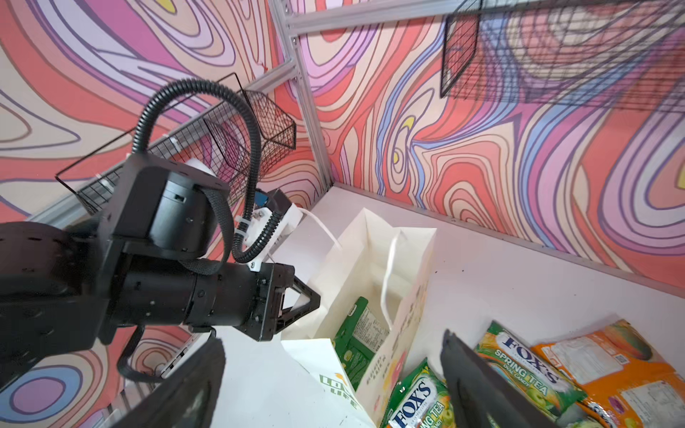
The point at <415, 100> is farther from the camera than the point at <575, 405> by 0.19 m.
A string stretched from the point at <452, 273> to the point at <541, 265> would measure 0.18 m.
Of the point at <115, 18> and the point at <524, 310>, the shallower in depth is the point at <115, 18>.
Relative to the camera, the point at <452, 273> sits at a depth of 0.55 m.
The distance between the lens and the point at <440, 326> is 0.48 m.
As far as I can tell, the point at <541, 265> is 0.51 m from the camera.
The actual distance between the point at <440, 326> and the point at <415, 100> is close to 0.46 m.
